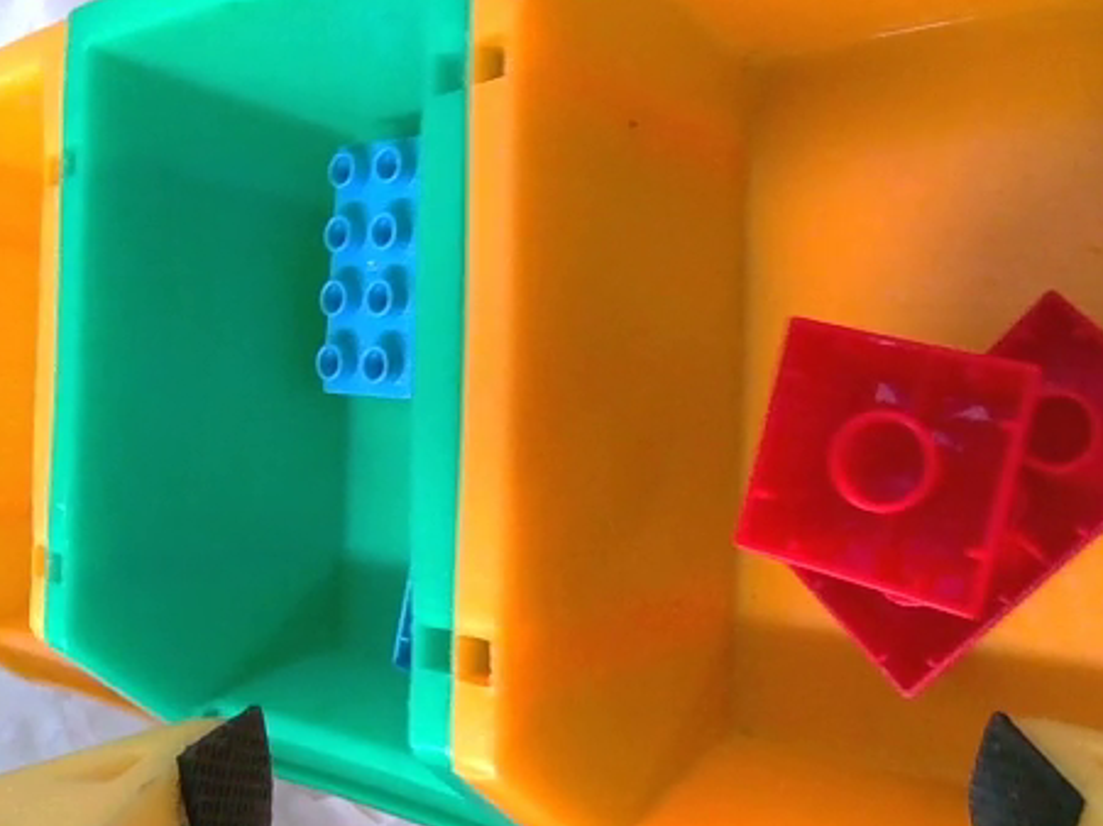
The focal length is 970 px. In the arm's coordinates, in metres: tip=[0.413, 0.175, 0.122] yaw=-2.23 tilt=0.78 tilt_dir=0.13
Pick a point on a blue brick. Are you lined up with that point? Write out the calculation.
Blue brick: at (368, 267)
Spot straight below the gripper: (886, 644)
Error right in the picture: about -0.130 m
Error up in the picture: about 0.079 m
Picture right, in the arm's axes = (cos(yaw), sin(yaw)) = (cos(-2.23), sin(-2.23)) = (-0.612, -0.790)
Picture up, in the arm's axes = (-sin(yaw), cos(yaw)) = (0.790, -0.612)
Move = error right * picture right + error up * picture up = -0.130 * (-0.612, -0.790) + 0.079 * (0.790, -0.612) = (0.142, 0.054) m
Target = tip + move = (0.413, 0.175) + (0.142, 0.054) = (0.555, 0.229) m
Distance to move = sqrt(0.142^2 + 0.054^2) = 0.152 m
Lined up (within 0.02 m)? 0.152 >= 0.02, so no
